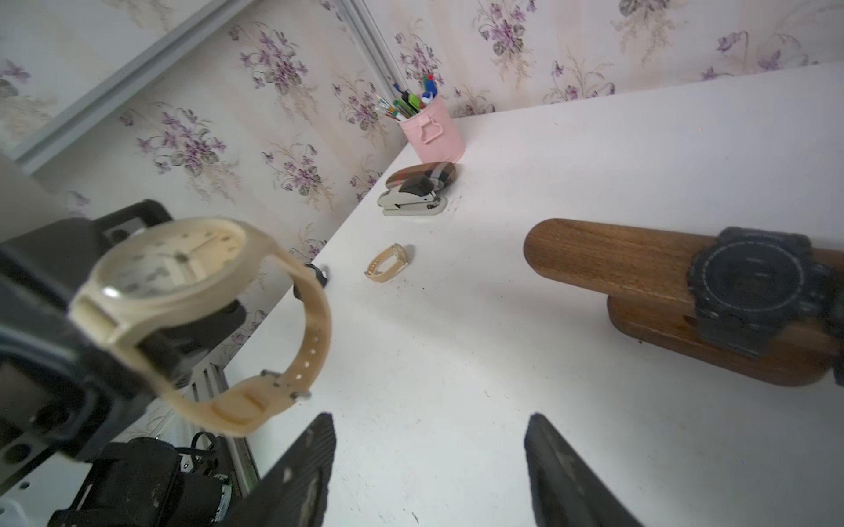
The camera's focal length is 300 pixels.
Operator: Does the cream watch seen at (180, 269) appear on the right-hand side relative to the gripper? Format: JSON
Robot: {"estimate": false}
